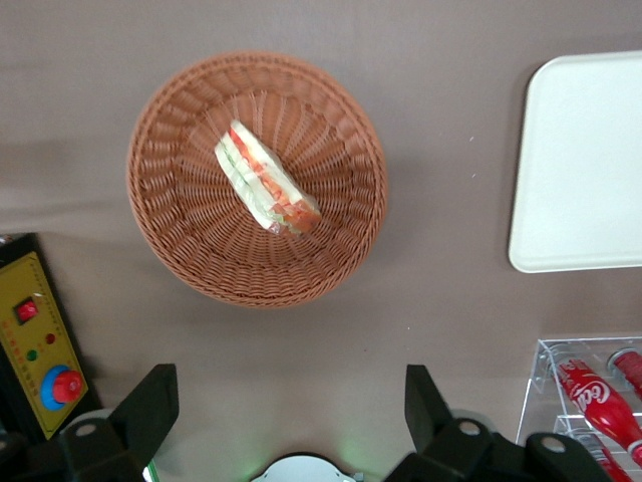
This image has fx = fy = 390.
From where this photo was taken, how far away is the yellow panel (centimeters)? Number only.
49.3
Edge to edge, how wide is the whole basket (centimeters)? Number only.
28.9
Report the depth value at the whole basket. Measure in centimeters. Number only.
47.0
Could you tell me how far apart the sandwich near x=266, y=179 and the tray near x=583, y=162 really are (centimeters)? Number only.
39.0
